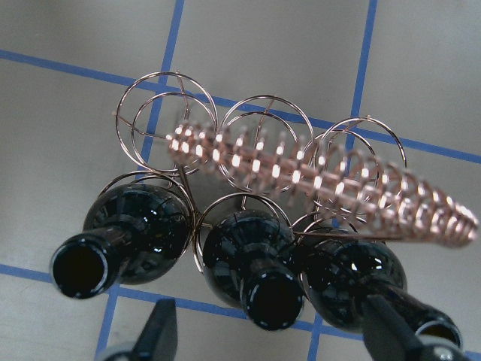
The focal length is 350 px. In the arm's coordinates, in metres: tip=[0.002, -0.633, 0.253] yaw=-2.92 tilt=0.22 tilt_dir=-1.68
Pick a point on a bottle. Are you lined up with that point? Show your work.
Bottle: pixel (134, 237)
Going straight down, the gripper lands at: (268, 308)
Error right in the image ~ -0.068 m
Error up in the image ~ 0.033 m
Image right, in the arm's axes = (cos(yaw), sin(yaw)) = (cos(-2.92), sin(-2.92)) = (-0.976, -0.220)
Image up, in the arm's axes = (-sin(yaw), cos(yaw)) = (0.220, -0.976)
Move = error right * image right + error up * image up = -0.068 * (-0.976, -0.220) + 0.033 * (0.220, -0.976) = (0.074, -0.017) m
Target = tip + move = (0.002, -0.633) + (0.074, -0.017) = (0.076, -0.650) m
Length of the move = sqrt(0.074**2 + (-0.017)**2) = 0.076 m
Lined up (within 0.02 m)? 0.076 >= 0.02, so no
